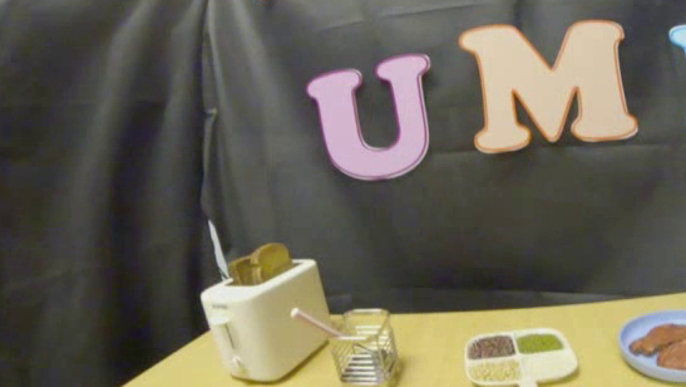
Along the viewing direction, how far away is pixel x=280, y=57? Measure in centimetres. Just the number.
103.5
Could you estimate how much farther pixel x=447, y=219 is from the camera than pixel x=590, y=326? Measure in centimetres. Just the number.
32.1
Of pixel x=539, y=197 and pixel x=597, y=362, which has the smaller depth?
pixel x=597, y=362
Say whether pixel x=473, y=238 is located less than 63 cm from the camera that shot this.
No.
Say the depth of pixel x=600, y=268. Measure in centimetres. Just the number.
72.0
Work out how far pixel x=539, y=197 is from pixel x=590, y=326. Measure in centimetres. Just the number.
33.1
